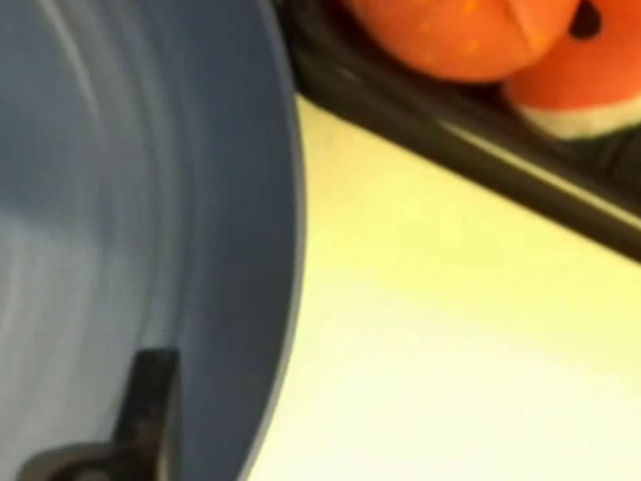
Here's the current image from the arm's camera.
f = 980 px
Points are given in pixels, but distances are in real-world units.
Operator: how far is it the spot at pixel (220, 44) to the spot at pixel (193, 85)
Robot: 12mm
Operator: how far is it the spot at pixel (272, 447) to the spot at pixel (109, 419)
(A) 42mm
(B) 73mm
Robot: (A)
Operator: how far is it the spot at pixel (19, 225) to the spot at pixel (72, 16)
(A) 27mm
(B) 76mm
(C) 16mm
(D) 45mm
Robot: (D)
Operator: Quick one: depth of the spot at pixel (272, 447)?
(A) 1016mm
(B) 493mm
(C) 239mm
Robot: (C)
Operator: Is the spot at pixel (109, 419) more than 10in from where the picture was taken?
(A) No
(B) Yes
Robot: (A)
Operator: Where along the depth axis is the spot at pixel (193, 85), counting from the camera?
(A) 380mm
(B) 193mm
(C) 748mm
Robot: (B)
